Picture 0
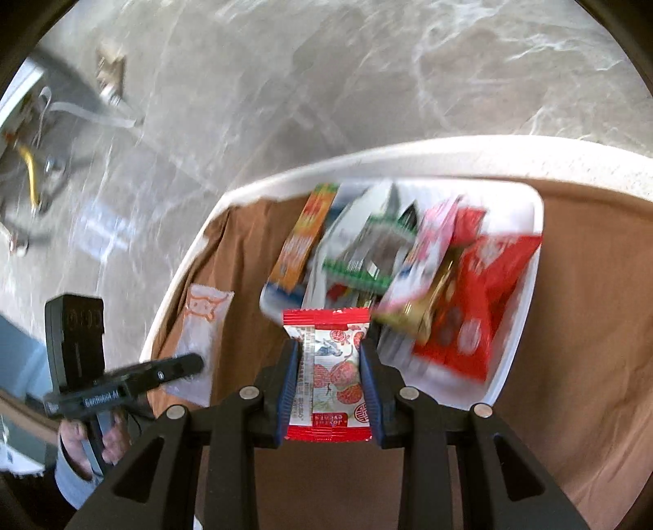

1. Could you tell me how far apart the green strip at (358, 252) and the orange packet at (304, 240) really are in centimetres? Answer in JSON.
{"answer_cm": 7.7}
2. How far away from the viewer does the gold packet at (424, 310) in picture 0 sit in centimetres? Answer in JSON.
{"answer_cm": 16.7}
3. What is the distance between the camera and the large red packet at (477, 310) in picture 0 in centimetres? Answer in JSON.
{"answer_cm": 13.7}
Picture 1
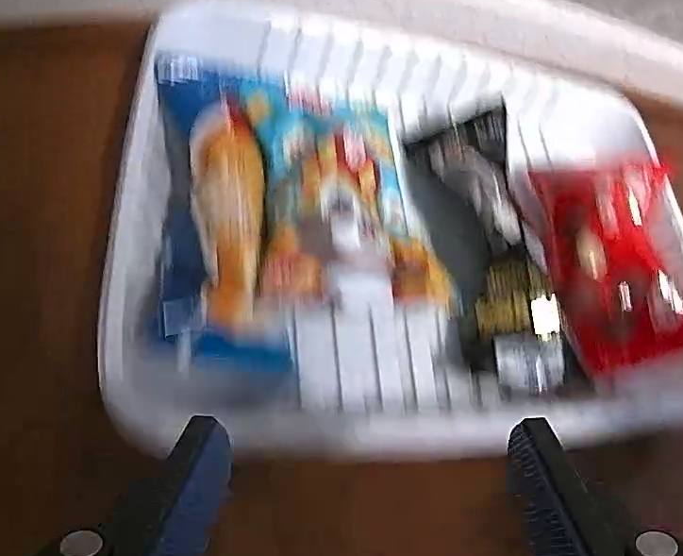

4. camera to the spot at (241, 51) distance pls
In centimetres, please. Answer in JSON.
{"answer_cm": 25.4}
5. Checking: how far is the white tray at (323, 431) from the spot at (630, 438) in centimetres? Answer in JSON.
{"answer_cm": 15.6}
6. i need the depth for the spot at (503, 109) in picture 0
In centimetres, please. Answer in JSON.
{"answer_cm": 13.2}
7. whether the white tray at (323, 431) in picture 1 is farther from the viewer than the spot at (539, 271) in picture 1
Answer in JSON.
{"answer": false}
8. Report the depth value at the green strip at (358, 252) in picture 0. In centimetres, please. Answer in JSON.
{"answer_cm": 20.6}
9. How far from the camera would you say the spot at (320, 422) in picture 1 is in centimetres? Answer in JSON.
{"answer_cm": 17.3}
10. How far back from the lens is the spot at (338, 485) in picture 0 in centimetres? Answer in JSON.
{"answer_cm": 17.1}
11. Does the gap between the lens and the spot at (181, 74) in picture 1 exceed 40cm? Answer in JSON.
{"answer": false}
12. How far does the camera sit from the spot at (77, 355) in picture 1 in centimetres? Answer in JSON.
{"answer_cm": 18.7}
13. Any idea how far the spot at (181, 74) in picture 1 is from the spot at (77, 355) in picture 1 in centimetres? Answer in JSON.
{"answer_cm": 11.6}
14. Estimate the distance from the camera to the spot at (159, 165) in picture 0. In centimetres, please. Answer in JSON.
{"answer_cm": 46.8}
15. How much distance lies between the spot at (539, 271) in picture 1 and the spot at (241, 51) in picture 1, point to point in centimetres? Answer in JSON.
{"answer_cm": 16.5}
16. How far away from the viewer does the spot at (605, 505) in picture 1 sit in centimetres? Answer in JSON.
{"answer_cm": 8.0}
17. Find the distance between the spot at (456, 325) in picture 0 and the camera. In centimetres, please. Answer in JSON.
{"answer_cm": 14.8}
